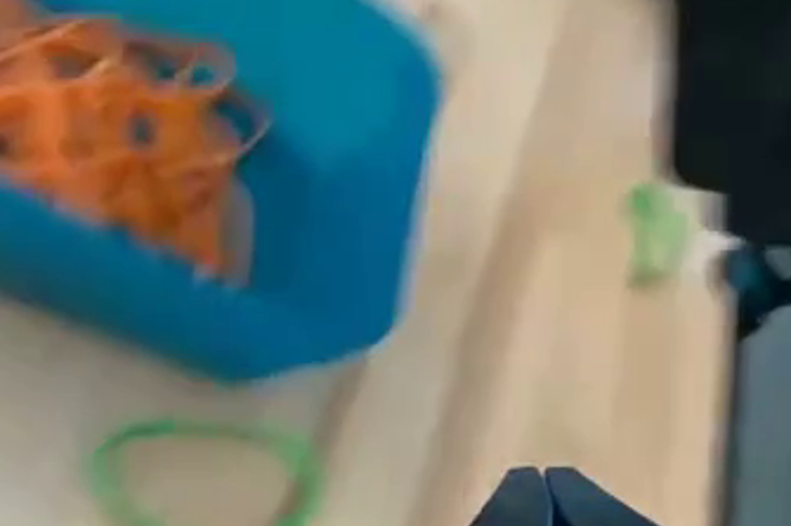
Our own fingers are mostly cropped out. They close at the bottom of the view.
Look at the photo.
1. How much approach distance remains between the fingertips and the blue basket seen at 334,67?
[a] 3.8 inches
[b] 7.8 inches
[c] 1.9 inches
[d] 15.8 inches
b
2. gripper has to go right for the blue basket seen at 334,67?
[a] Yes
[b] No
b
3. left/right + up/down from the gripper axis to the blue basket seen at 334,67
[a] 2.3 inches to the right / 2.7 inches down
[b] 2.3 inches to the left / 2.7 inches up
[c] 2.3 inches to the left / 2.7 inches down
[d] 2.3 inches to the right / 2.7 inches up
b
